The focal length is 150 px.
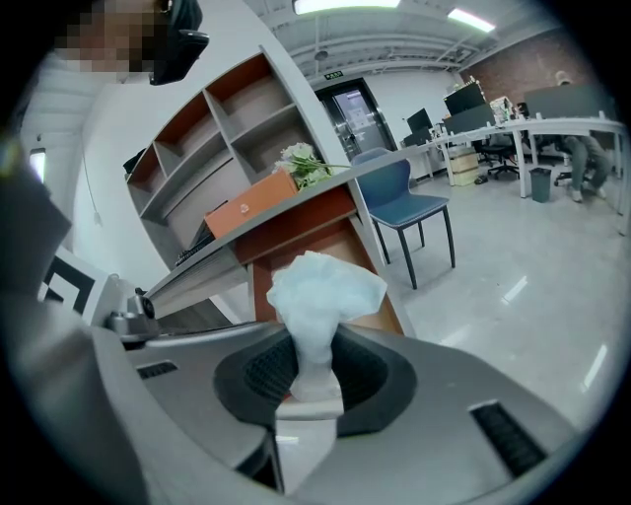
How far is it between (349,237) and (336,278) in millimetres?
170

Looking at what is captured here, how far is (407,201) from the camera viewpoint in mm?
820

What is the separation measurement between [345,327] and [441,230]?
4.685ft

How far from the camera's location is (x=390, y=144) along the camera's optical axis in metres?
2.55

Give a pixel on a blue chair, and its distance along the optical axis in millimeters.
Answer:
(400, 202), 851 millimeters

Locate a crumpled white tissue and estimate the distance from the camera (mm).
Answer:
(319, 291), 92 mm

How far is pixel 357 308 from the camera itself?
0.09 m

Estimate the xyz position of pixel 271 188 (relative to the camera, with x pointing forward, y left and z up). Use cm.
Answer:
(30.3, 9.9, 12.9)

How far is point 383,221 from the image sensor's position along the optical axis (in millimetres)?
756

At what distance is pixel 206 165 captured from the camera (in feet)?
1.61

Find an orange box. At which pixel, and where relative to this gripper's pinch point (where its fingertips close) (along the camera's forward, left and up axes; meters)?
(251, 206), offset (0.207, 0.140, 0.147)

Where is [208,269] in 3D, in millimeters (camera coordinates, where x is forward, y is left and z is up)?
(229, 194, -39)

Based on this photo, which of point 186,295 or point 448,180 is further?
point 448,180

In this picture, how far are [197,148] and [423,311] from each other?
1187mm

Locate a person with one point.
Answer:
(582, 158)

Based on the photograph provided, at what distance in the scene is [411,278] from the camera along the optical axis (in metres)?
0.73

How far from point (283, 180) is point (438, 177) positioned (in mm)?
3693

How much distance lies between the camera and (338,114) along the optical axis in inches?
93.36

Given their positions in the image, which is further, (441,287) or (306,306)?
(441,287)

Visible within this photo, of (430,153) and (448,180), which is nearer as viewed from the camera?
(448,180)

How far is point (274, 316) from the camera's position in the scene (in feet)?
0.73
